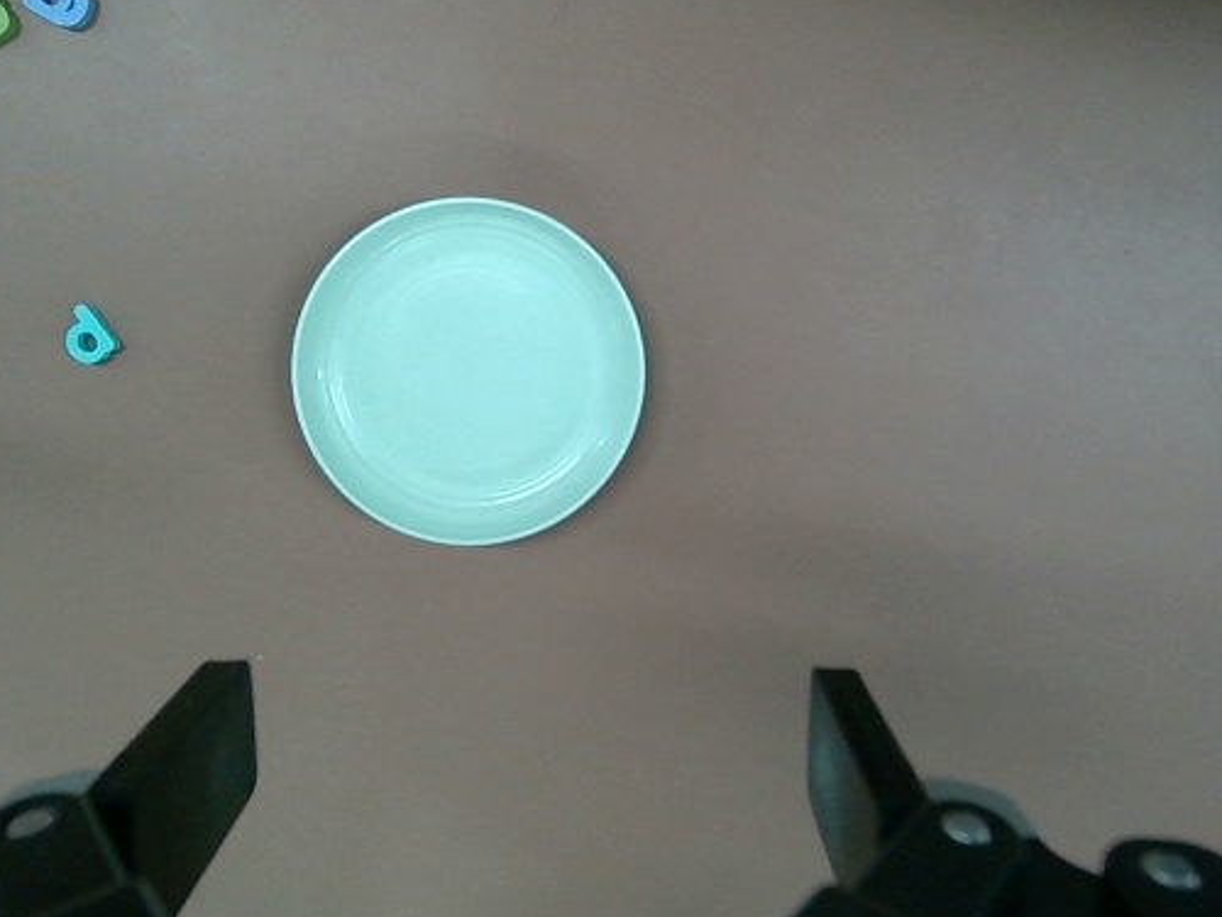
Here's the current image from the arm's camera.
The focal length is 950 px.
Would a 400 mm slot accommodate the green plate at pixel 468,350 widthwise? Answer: Yes.
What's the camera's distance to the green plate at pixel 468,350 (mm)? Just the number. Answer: 553
